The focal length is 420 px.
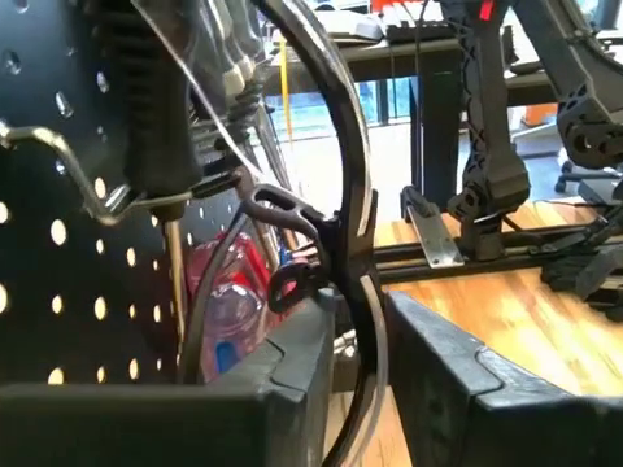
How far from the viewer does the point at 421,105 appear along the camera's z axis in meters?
0.799

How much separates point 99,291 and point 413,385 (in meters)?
0.088

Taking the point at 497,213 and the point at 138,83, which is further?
the point at 497,213

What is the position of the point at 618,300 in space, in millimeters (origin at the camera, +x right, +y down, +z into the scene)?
(244, 53, 330)

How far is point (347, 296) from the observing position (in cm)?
9.7

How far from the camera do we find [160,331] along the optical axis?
14.8 cm

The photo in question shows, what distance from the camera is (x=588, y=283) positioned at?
0.314 metres

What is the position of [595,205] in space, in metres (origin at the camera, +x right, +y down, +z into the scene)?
(0.479, -0.047, 0.703)

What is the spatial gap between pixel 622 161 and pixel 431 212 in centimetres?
38.4

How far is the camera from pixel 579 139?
0.387m

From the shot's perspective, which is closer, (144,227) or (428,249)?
(144,227)

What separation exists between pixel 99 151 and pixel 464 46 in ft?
1.669

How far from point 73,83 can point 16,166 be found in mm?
35

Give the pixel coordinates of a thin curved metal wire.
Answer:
(354,158)

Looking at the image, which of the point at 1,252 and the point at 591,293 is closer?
the point at 1,252

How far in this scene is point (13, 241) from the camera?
0.089 meters

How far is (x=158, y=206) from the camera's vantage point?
0.120 metres

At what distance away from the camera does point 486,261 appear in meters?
0.627
